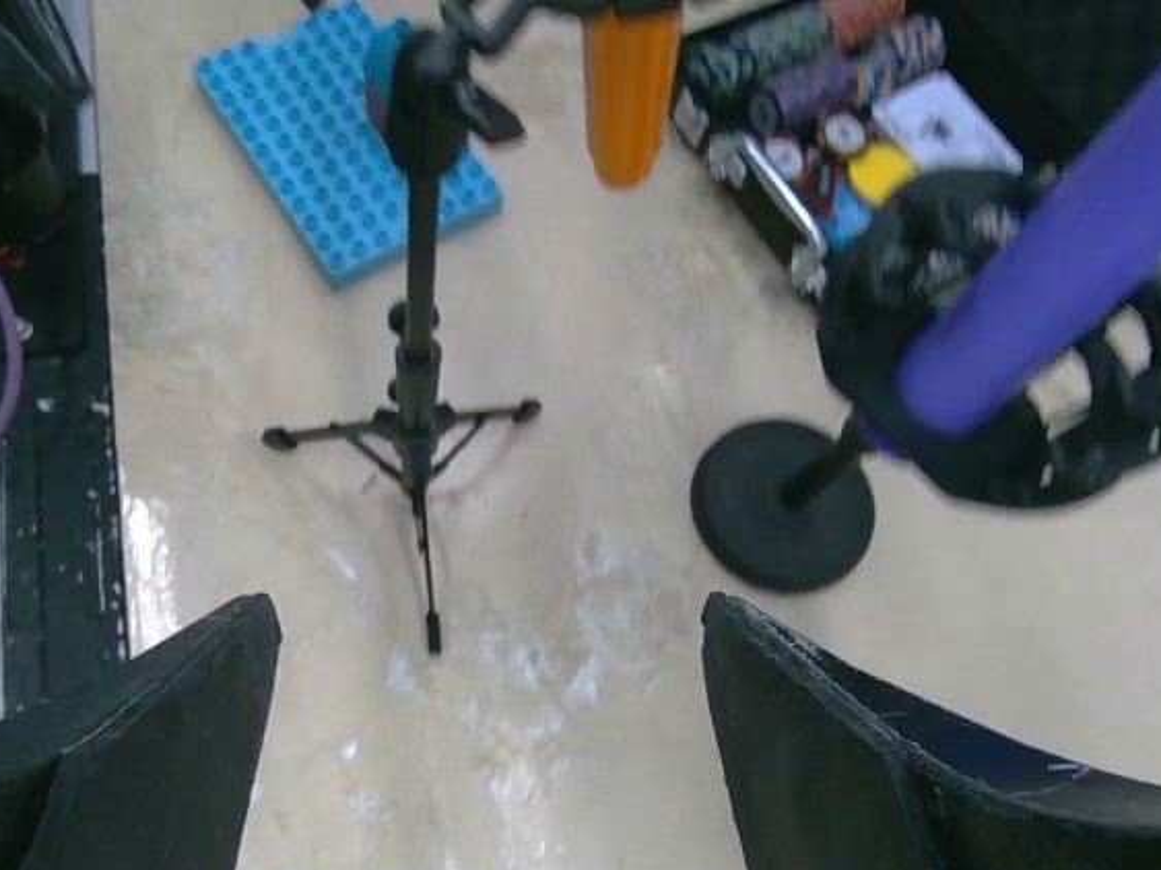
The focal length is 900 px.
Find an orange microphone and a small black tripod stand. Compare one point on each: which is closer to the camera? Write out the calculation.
Orange microphone: at (640, 87), depth ~ 31.1 cm
Small black tripod stand: at (444, 112), depth ~ 22.8 cm
Compare the depths: 22.8 < 31.1
Closer: small black tripod stand
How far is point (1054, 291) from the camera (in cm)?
23.2
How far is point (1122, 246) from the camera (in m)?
0.218
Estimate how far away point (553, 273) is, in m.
0.583
